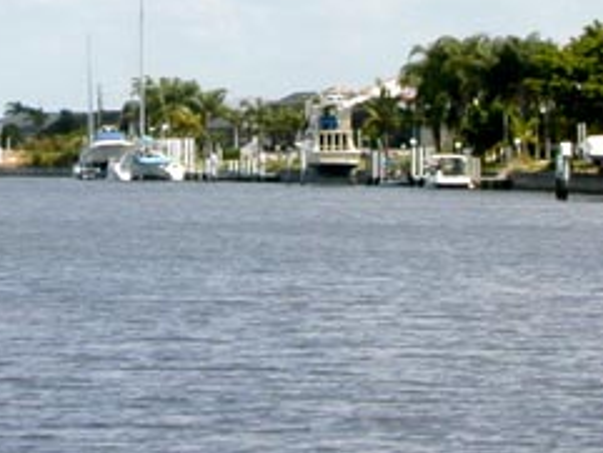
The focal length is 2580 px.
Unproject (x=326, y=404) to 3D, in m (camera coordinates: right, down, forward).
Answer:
(0.32, 2.28, 33.27)

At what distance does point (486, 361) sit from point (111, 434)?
1046cm

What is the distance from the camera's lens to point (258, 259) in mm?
73570

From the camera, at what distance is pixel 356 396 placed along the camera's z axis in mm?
34156

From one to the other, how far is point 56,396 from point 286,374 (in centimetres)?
433

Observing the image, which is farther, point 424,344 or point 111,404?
point 424,344

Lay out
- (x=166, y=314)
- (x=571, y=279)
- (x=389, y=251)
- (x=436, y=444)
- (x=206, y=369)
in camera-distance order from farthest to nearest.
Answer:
(x=389, y=251) → (x=571, y=279) → (x=166, y=314) → (x=206, y=369) → (x=436, y=444)

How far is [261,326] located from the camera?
46.1 metres

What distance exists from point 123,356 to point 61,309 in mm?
11254

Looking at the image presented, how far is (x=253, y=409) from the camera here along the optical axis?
3271cm

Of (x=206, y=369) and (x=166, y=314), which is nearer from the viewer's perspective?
(x=206, y=369)

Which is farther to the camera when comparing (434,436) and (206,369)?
(206,369)

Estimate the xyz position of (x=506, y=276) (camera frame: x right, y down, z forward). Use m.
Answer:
(4.99, 1.21, 63.11)

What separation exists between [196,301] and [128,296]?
2.32 m

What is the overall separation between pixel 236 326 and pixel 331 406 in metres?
13.1

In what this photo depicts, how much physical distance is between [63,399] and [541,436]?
6.91 metres

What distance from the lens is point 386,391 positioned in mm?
34823

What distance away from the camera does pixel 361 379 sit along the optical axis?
1433 inches

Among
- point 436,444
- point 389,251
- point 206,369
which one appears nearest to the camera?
point 436,444

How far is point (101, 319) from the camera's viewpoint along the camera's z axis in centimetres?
4790

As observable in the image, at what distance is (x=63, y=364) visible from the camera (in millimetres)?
38536

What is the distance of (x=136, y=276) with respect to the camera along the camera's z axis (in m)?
63.1

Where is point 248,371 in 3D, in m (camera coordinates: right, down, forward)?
(-0.76, 2.10, 37.49)
